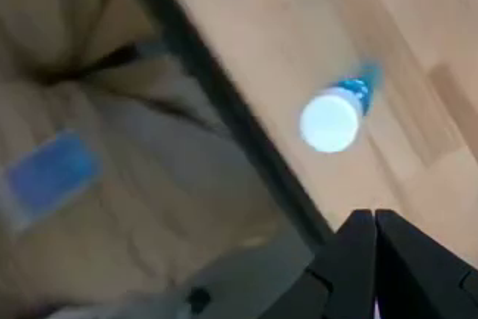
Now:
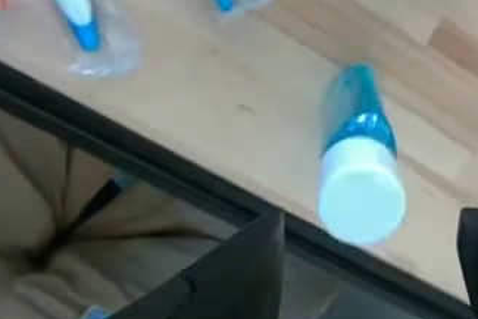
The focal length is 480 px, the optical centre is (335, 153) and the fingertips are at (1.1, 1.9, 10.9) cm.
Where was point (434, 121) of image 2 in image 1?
[407, 129]
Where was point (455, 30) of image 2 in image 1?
[449, 73]
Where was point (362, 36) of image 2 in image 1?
[386, 45]
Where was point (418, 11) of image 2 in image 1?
[431, 47]
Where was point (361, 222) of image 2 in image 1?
[320, 126]
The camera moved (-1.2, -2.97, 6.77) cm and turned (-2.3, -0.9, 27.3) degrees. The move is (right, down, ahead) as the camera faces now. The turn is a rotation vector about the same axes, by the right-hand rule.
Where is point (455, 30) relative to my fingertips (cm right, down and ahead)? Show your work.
In image 1: (449, 73)
Lens distortion: small
Corrected for the turn = (449, 73) rotated by (2.3, 0.9, -27.3) degrees = (403, 8)
Parallax in x = 403 − 455 = -52 px
Pixels from centre = 403 − 335 = 68 px
Depth = (focal length × move right − pixels from centre × move ahead) ÷ parallax = (480 × (-1.2) − 68 × 6.77) ÷ (-52) = (-576 − 460.36) ÷ (-52) = -1036.36 ÷ (-52) = 19.9 cm
Right of the camera = (x − centre x) × depth ÷ focal length = (455 − 335) × 19.9 ÷ 480 = 5.0 cm
Down from the camera = (y − centre y) × depth ÷ focal length = (30 − 153) × 19.9 ÷ 480 = -5.1 cm
Offset = (right, down, depth) − fingertips = (5.0, -5.1, 19.9) − (1.1, 1.9, 10.9) = (3.9, -7.0, 9.0) cm
Would closing now pinch that exact spot? no
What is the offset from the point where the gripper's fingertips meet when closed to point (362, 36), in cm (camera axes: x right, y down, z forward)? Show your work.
In image 1: (386, 45)
Lens distortion: small
Corrected for the turn = (386, 45) rotated by (2.3, 0.9, -27.3) degrees = (333, 12)
Parallax in x = 333 − 362 = -29 px
Pixels from centre = 333 − 335 = -2 px
Depth = (focal length × move right − pixels from centre × move ahead) ÷ parallax = (480 × (-1.2) − (-2) × 6.77) ÷ (-29) = (-576 − (-13.54)) ÷ (-29) = -562.46 ÷ (-29) = 19.4 cm
Right of the camera = (x − centre x) × depth ÷ focal length = (362 − 335) × 19.4 ÷ 480 = 1.1 cm
Down from the camera = (y − centre y) × depth ÷ focal length = (36 − 153) × 19.4 ÷ 480 = -4.7 cm
Offset = (right, down, depth) − fingertips = (1.1, -4.7, 19.4) − (1.1, 1.9, 10.9) = (0.0, -6.6, 8.5) cm
Would closing now pinch that exact spot? no
